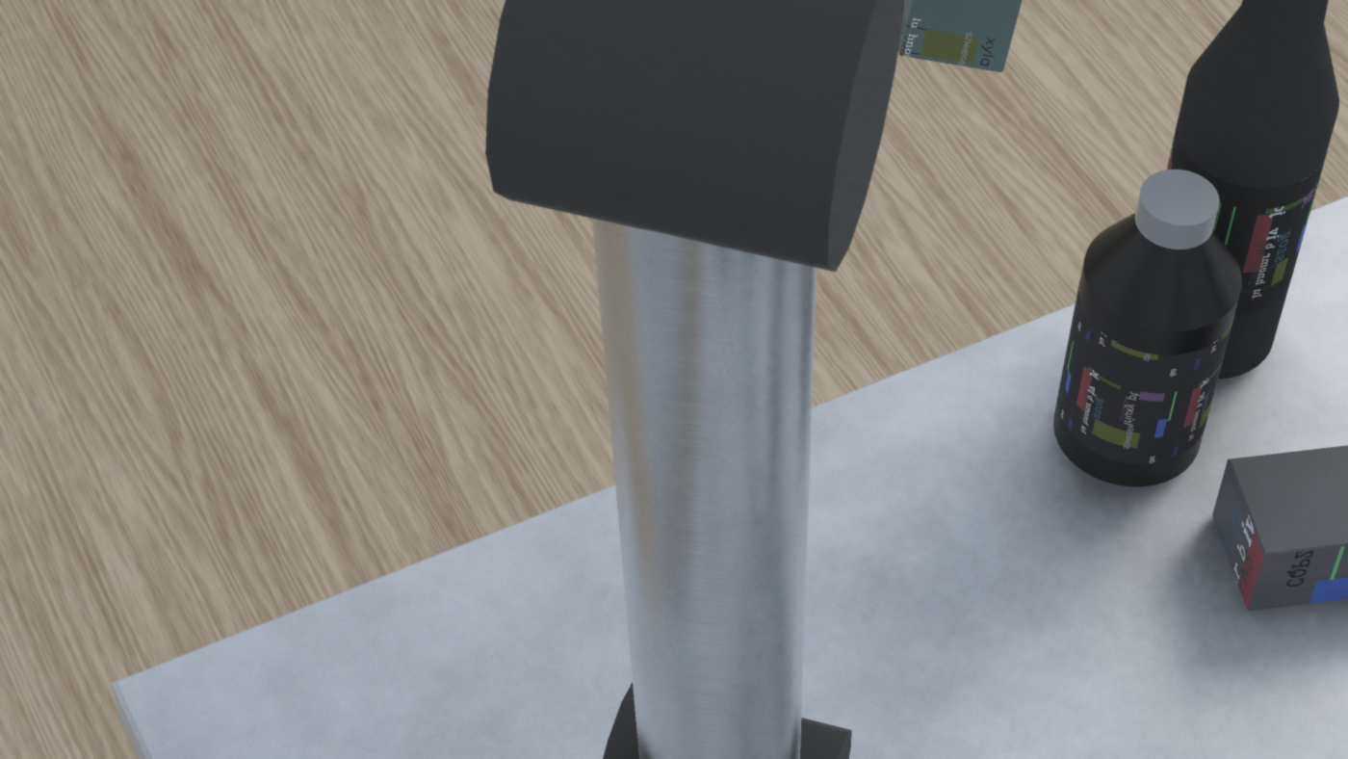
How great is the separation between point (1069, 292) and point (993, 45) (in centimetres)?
138.8

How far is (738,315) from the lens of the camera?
58.2cm

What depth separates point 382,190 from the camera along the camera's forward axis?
7.658 ft

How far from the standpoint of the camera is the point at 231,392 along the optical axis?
2180 mm

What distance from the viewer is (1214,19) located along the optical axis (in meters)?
2.498

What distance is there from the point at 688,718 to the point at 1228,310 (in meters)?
0.364

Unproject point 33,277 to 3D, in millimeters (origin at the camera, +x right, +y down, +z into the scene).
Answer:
(-546, -86, 2260)

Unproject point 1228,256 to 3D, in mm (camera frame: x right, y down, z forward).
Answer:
(215, -48, 1030)

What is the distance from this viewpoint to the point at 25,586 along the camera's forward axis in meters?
2.049

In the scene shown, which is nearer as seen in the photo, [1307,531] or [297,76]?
[1307,531]

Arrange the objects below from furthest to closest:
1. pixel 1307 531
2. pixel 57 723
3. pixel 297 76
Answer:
pixel 297 76 > pixel 57 723 > pixel 1307 531

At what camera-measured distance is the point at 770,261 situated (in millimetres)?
570

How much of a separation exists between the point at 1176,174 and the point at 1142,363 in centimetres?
7.5

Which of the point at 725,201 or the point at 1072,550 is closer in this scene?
the point at 725,201

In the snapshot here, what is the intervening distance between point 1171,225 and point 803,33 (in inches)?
20.00

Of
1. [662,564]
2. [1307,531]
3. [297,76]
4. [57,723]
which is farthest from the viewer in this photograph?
[297,76]

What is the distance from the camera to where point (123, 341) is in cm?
221.4

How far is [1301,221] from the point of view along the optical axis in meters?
1.071

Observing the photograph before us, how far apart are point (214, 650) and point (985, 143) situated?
4.799 feet

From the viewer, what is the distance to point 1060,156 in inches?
93.49

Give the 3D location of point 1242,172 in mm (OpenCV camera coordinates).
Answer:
(222, -81, 1038)

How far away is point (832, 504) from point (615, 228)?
0.529m

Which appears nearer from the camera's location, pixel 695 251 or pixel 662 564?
pixel 695 251
